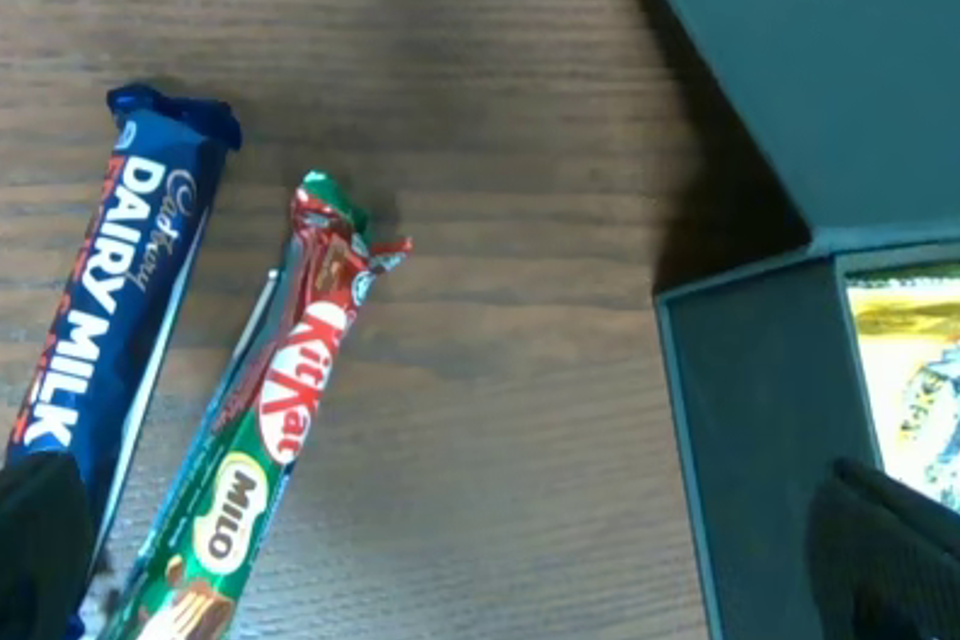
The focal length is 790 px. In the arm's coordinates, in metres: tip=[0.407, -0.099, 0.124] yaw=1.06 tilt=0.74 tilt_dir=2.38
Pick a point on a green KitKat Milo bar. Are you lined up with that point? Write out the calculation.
Green KitKat Milo bar: pixel (277, 425)
Going straight down, the gripper lands at: (329, 454)
Offset right in the image ~ -0.016 m
Offset up in the image ~ 0.008 m
Image right, in the arm's axes = (cos(yaw), sin(yaw)) = (cos(1.06), sin(1.06)) = (0.489, 0.872)
Image up, in the arm's axes = (-sin(yaw), cos(yaw)) = (-0.872, 0.489)
Move = offset right * image right + offset up * image up = -0.016 * (0.489, 0.872) + 0.008 * (-0.872, 0.489) = (-0.015, -0.010) m
Target = tip + move = (0.407, -0.099) + (-0.015, -0.010) = (0.392, -0.109) m
Distance to move = sqrt((-0.015)**2 + (-0.010)**2) = 0.018 m
Lined up (within 0.02 m)? 0.018 < 0.02, so yes
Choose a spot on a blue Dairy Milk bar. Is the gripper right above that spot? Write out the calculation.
Blue Dairy Milk bar: pixel (120, 304)
Going straight down, the gripper lands at: (329, 454)
Offset right in the image ~ -0.056 m
Offset up in the image ~ 0.037 m
Image right, in the arm's axes = (cos(yaw), sin(yaw)) = (cos(1.06), sin(1.06)) = (0.489, 0.872)
Image up, in the arm's axes = (-sin(yaw), cos(yaw)) = (-0.872, 0.489)
Move = offset right * image right + offset up * image up = -0.056 * (0.489, 0.872) + 0.037 * (-0.872, 0.489) = (-0.060, -0.031) m
Target = tip + move = (0.407, -0.099) + (-0.060, -0.031) = (0.347, -0.130) m
Distance to move = sqrt((-0.060)**2 + (-0.031)**2) = 0.068 m
Lined up (within 0.02 m)? 0.068 >= 0.02, so no
